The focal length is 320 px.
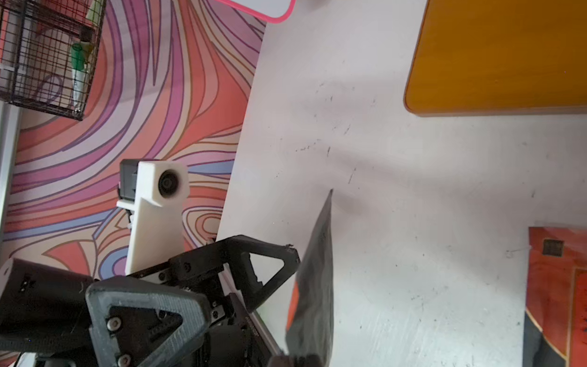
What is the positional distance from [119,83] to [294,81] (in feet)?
1.120

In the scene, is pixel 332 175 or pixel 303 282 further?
pixel 332 175

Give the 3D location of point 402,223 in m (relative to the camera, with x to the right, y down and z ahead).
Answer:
(0.092, 0.031, 0.260)

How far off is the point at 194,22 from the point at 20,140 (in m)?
0.360

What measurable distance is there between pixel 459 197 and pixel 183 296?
7.60 inches

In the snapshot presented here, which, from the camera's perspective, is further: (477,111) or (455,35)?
(455,35)

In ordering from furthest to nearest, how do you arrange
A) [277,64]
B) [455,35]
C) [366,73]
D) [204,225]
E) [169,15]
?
[204,225], [169,15], [277,64], [366,73], [455,35]

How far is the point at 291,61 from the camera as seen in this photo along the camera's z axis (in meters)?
0.512

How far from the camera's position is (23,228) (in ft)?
1.875

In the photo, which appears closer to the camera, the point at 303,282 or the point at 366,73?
the point at 303,282

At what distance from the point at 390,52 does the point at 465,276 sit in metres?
0.211

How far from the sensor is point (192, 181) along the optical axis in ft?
2.244

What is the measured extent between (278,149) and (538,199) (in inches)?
14.05

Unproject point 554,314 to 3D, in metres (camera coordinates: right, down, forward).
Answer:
(0.137, 0.064, 0.159)

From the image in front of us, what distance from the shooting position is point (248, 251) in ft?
0.909

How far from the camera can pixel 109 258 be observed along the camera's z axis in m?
0.641

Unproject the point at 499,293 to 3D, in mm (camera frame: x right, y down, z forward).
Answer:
(126, 63, 188)

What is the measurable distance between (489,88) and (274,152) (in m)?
0.334

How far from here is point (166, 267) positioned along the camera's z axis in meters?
0.260

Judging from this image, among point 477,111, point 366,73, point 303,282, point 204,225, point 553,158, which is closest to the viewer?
point 303,282

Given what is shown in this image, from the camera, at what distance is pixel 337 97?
379 mm

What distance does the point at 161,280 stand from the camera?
0.822ft

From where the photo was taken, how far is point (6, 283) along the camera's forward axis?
0.751ft
